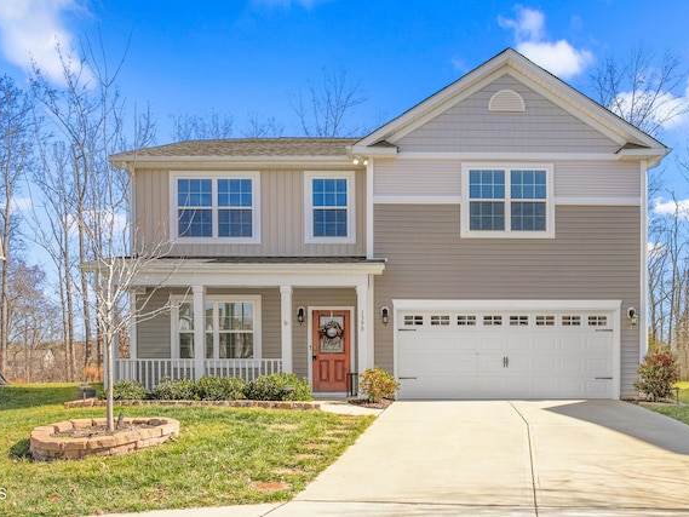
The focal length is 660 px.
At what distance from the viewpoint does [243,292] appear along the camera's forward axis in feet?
50.3

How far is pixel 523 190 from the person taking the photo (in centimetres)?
1470

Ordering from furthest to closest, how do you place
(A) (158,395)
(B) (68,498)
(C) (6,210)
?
(C) (6,210), (A) (158,395), (B) (68,498)

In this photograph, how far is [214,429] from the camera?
9515 mm

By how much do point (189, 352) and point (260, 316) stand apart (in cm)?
185

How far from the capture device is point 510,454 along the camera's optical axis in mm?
8615

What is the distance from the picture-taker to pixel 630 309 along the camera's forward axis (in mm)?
14659

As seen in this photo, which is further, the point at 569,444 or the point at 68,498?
the point at 569,444

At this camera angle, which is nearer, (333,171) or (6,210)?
(333,171)

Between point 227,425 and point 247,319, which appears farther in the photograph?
point 247,319

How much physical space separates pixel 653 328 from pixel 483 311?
15.4 metres

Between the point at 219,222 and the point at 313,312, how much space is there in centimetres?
304

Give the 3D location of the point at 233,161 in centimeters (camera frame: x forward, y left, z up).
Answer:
(1509, 255, 221)

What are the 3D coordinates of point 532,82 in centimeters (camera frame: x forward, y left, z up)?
(1481, -424, 397)

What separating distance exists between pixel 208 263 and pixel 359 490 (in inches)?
312

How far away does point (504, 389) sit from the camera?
14688 millimetres

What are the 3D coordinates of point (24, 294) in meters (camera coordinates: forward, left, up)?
(28.03, 13.51, -1.54)

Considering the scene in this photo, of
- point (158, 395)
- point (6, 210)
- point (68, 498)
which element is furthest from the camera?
point (6, 210)

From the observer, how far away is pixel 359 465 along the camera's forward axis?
8100mm

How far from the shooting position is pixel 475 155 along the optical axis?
48.2ft

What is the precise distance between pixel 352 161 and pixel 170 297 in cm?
522

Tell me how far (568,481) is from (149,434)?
5.08 meters

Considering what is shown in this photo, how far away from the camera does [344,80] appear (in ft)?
96.1
